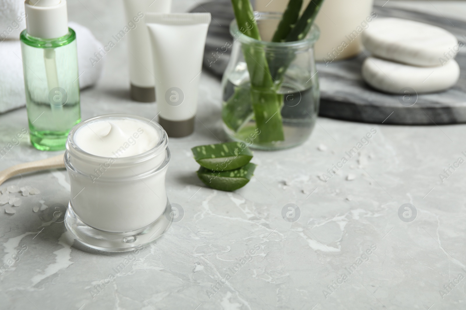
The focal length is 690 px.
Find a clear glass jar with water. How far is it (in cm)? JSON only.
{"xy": [282, 91], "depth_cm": 49.4}
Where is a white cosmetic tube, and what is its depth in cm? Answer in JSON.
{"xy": [177, 67], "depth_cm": 48.8}
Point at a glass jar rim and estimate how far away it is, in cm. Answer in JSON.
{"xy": [125, 159], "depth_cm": 37.5}
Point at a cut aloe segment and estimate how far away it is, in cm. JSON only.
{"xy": [222, 155], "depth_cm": 45.0}
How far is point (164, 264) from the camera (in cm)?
39.7
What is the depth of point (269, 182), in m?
0.470
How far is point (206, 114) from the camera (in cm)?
55.0
